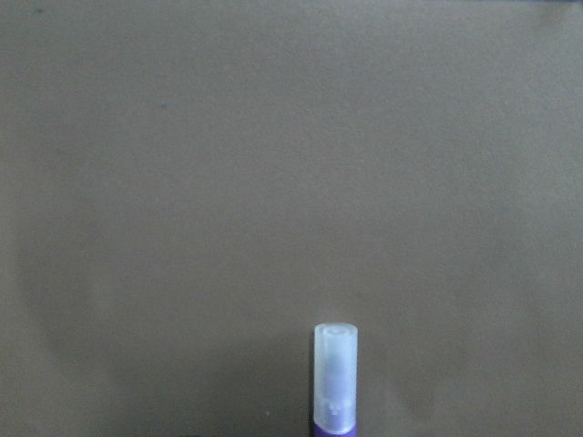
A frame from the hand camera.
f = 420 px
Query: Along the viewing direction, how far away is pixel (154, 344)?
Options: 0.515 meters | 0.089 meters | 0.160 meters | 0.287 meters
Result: 0.160 meters
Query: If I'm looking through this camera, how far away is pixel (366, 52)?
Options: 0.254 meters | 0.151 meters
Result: 0.151 meters
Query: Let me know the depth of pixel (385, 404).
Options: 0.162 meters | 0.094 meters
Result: 0.162 meters
